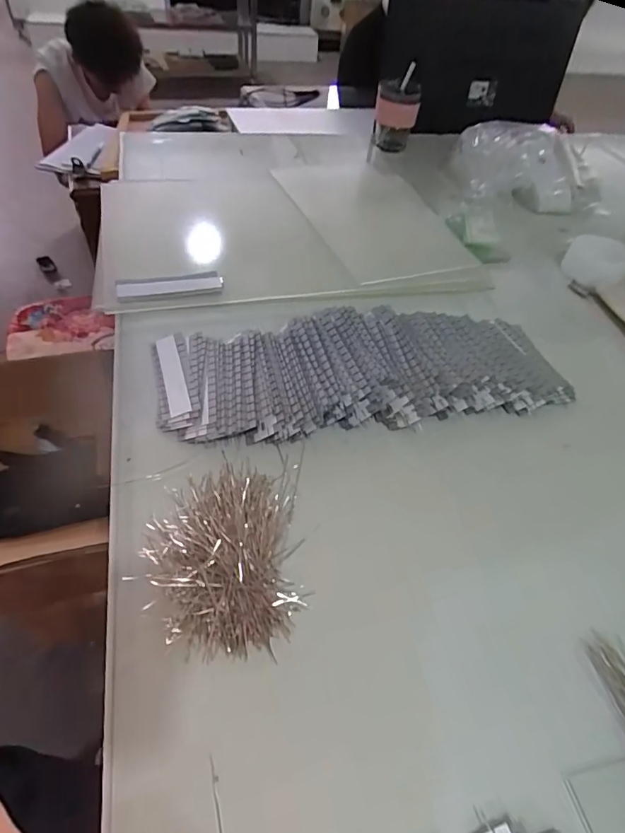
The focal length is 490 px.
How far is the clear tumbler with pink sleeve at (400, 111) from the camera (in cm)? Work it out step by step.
Edge pixels: (399, 79), (392, 152)
Physical size ~ 15.8 cm
Apparent size = sqrt((399 - 392)**2 + (152 - 79)**2) = 73 px
Depth = focal length * physical size / apparent size = 490 * 15.8 / 73 = 106.1 cm
